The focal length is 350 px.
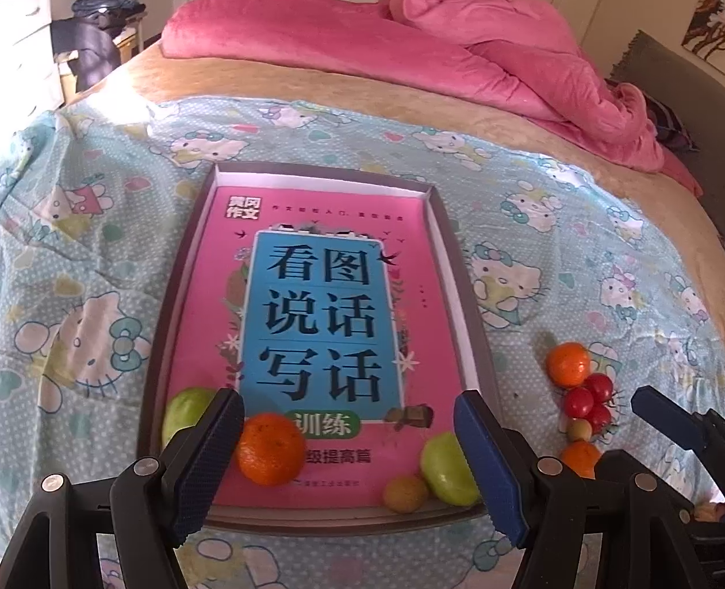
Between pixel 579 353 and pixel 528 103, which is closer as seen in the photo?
pixel 579 353

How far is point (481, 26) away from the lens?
2.200 ft

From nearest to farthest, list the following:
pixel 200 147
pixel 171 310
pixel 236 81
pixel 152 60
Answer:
pixel 171 310 < pixel 200 147 < pixel 236 81 < pixel 152 60

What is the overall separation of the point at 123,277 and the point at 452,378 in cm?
27.9

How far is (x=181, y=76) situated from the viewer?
0.498 metres

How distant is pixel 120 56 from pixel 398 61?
4.237 feet

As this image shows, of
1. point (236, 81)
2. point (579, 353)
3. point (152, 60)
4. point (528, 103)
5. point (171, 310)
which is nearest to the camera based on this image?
point (171, 310)

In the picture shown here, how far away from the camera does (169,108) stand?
406 millimetres

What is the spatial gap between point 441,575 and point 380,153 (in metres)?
0.453

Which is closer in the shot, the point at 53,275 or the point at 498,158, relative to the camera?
the point at 53,275

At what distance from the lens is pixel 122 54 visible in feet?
3.691

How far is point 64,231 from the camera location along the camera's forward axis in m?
0.241

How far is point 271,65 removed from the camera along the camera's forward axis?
580mm

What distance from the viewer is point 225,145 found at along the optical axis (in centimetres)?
37.5

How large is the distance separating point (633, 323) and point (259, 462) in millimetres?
452

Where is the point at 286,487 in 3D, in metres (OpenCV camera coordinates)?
(-0.046, 0.116, 0.188)

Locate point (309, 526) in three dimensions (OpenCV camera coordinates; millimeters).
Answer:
(-30, 134, 172)

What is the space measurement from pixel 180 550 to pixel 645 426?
16.71 inches

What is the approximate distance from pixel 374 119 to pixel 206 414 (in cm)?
49.3

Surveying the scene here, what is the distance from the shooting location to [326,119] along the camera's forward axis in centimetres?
45.1

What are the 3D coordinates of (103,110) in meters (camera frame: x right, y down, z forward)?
(-0.370, -0.270, 0.358)

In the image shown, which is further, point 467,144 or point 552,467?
point 467,144

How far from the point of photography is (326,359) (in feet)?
0.801
